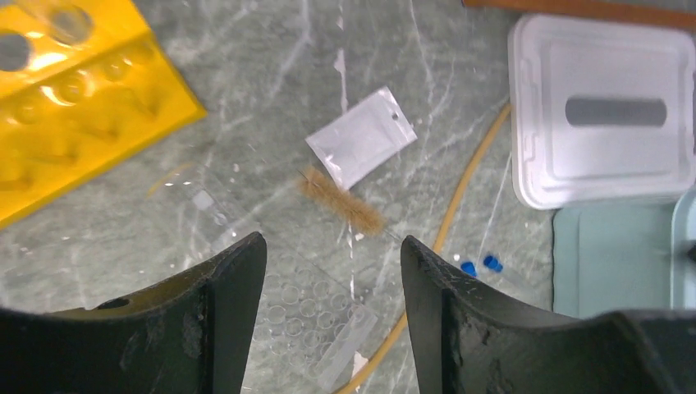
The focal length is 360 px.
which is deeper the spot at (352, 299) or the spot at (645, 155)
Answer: The spot at (645, 155).
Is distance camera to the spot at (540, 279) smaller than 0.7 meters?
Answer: Yes.
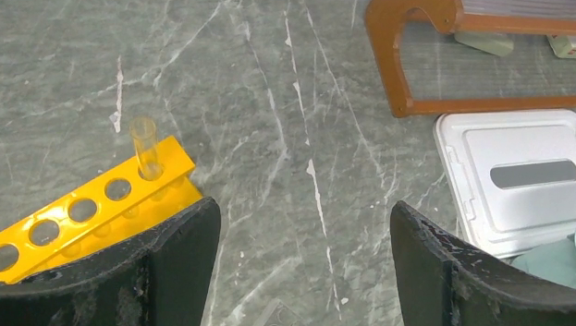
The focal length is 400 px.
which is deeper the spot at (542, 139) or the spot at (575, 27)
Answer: The spot at (542, 139).
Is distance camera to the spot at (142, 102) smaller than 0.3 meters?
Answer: No.
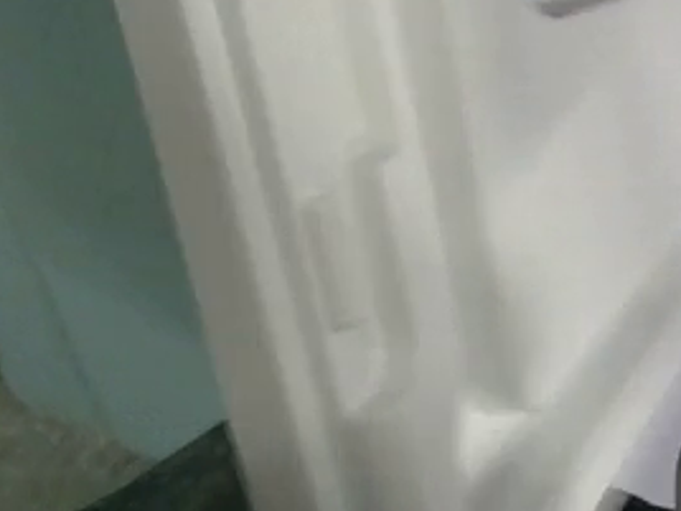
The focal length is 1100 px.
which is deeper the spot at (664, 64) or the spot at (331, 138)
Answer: The spot at (664, 64).
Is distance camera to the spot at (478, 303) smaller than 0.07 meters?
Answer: No.
